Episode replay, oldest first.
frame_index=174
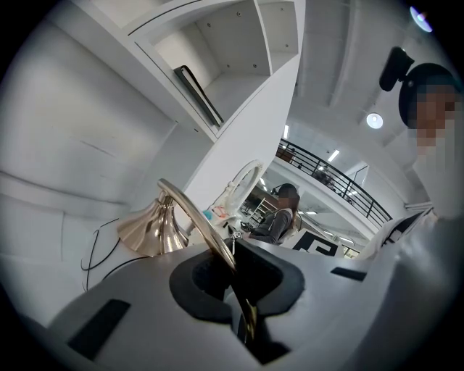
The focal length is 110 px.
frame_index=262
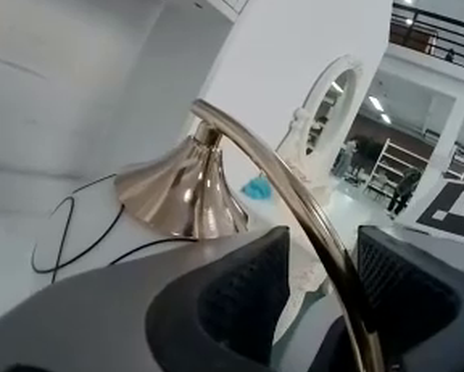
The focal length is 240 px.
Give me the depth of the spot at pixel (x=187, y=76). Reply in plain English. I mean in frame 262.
Roughly 38.4 cm.
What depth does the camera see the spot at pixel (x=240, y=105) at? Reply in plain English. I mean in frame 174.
It's roughly 28.0 cm from the lens.
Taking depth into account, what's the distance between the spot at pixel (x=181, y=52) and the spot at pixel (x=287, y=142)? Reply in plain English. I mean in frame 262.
Approximately 83.1 cm.
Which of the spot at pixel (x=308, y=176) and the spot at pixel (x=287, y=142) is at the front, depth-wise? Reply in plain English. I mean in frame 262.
The closer one is the spot at pixel (x=287, y=142).
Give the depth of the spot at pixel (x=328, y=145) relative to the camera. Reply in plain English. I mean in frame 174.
It's about 383.2 cm away.
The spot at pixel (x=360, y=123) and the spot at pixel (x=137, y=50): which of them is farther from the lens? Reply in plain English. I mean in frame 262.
The spot at pixel (x=360, y=123) is more distant.
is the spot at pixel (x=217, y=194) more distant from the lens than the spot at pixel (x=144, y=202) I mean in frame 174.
yes
